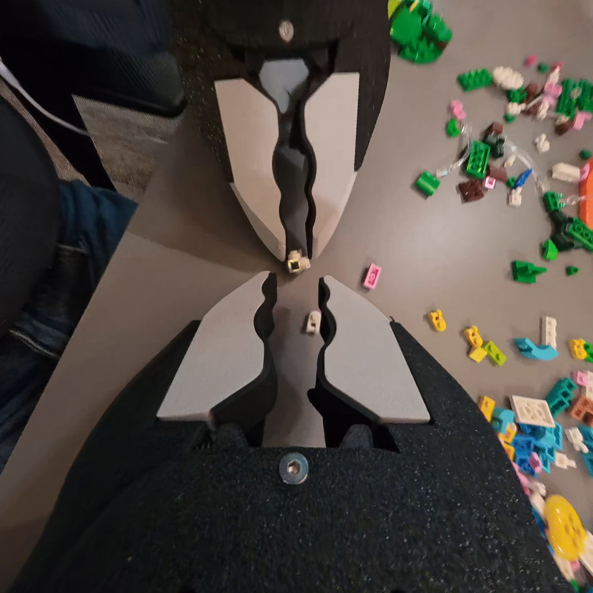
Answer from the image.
(1) I'm trying to figure out if point x=452, y=233 or point x=241, y=1 is closer to the camera. Which?
Solution: point x=241, y=1
(2) Is point x=140, y=65 at a shallower depth than point x=243, y=327? Answer yes or no.
Solution: no
(3) Given point x=479, y=296 and point x=507, y=71, return the one farther from the camera.
Solution: point x=507, y=71
